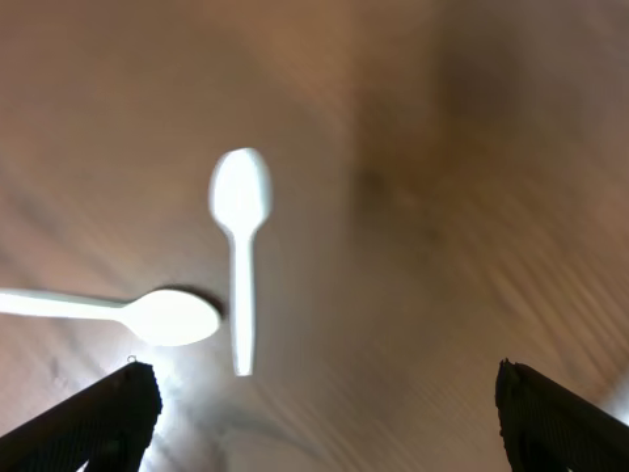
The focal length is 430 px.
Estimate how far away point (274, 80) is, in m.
0.325
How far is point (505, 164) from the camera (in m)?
0.342
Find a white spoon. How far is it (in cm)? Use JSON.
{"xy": [239, 188], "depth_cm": 31.9}
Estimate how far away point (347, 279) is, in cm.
32.8
